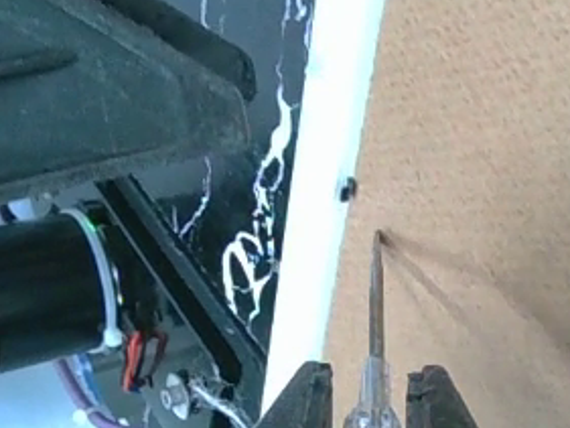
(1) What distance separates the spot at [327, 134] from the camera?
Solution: Looks like 208 mm.
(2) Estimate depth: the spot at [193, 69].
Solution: Roughly 180 mm.
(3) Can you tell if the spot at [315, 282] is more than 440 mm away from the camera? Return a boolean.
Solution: False
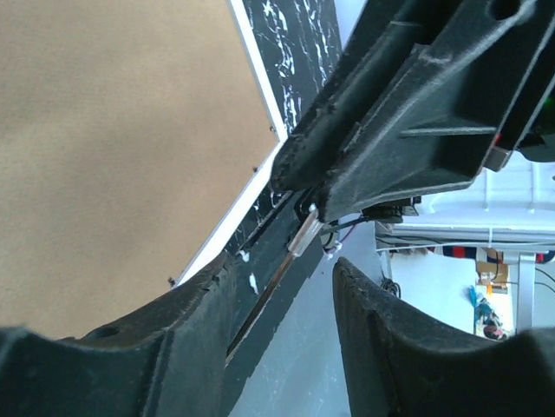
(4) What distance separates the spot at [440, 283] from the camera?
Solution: Looks like 2698 mm.
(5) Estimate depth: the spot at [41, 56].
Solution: Roughly 203 mm.
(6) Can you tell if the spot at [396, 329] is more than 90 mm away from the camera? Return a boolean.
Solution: False
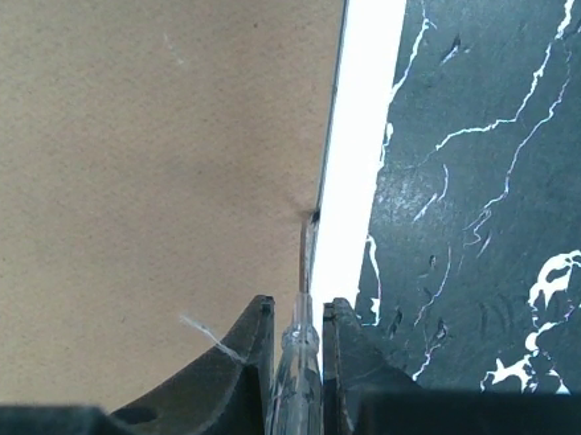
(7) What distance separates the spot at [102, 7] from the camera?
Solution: Looks like 181 mm.
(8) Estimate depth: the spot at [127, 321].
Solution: Roughly 221 mm.
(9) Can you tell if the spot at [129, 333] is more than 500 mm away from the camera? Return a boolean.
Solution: False
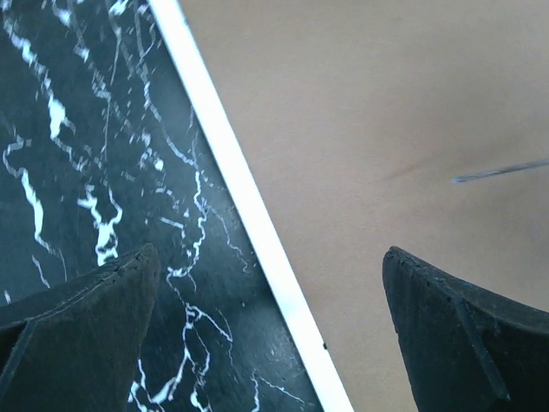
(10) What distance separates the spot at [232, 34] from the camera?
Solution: Looks like 278 mm.
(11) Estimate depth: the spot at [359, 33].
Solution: Roughly 287 mm.
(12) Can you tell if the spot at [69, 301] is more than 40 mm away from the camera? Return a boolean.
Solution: True
